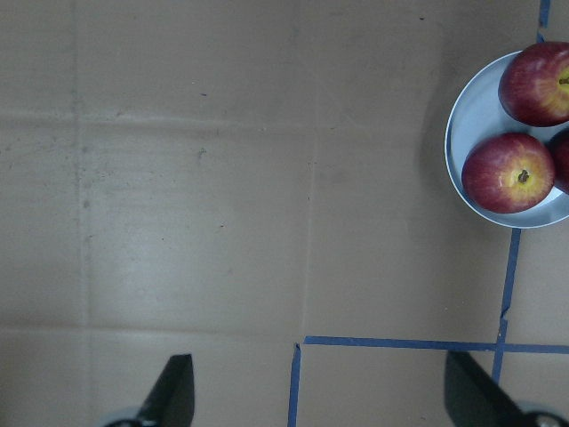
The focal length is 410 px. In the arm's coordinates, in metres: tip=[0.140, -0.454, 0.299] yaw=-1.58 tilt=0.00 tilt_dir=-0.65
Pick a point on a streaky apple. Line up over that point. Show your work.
Streaky apple: at (508, 169)
Going straight down, the gripper lands at: (298, 241)
Gap right in the picture ≈ 0.196 m
Gap up in the picture ≈ 0.075 m
Picture right, in the arm's axes = (cos(yaw), sin(yaw)) = (cos(-1.58), sin(-1.58)) = (-0.009, -1.000)
Picture up, in the arm's axes = (-sin(yaw), cos(yaw)) = (1.000, -0.009)
Move = gap right × picture right + gap up × picture up = 0.196 × (-0.009, -1.000) + 0.075 × (1.000, -0.009) = (0.073, -0.197) m
Goal = tip + move = (0.140, -0.454) + (0.073, -0.197) = (0.213, -0.651) m
Length of the move = √(0.073² + (-0.197)²) = 0.210 m
Lined up before moving (within 0.02 m)? 0.210 ≥ 0.02, so no
